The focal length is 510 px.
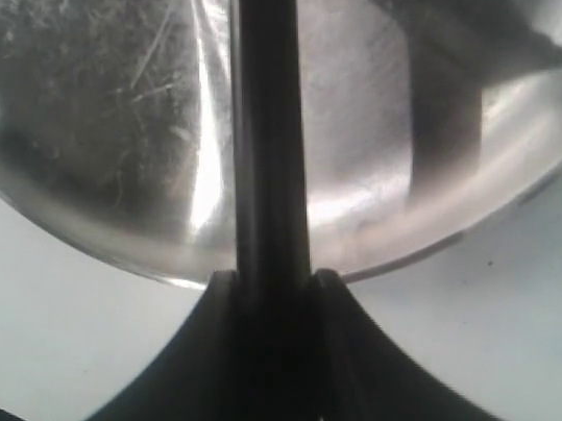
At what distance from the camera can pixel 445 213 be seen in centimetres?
15.2

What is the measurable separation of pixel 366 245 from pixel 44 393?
19.8 cm

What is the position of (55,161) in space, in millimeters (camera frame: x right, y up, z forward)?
(-88, 19, 199)

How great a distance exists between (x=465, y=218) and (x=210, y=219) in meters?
0.084

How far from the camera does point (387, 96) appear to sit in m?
0.149

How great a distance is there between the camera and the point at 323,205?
0.166 meters

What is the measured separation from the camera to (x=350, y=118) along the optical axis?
6.11 inches

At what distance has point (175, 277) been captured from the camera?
18.3 cm

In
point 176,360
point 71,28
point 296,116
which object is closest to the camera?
point 176,360

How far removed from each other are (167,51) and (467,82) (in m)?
0.093

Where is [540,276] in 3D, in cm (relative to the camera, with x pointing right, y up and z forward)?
(7.5, -1.9, 15.3)

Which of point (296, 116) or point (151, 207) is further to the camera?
point (151, 207)

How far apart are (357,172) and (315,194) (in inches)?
0.61

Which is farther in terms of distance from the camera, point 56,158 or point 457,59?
point 56,158

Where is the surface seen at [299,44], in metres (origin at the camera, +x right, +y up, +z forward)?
(0.006, 0.050, 0.154)

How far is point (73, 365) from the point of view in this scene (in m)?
0.247

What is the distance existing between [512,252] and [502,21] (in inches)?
2.55

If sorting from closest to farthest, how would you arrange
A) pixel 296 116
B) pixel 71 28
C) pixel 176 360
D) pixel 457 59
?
1. pixel 176 360
2. pixel 296 116
3. pixel 457 59
4. pixel 71 28

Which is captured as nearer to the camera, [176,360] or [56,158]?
[176,360]

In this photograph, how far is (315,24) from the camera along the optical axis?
15.0cm

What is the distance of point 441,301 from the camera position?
16.6cm

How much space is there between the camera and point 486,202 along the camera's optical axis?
146 mm
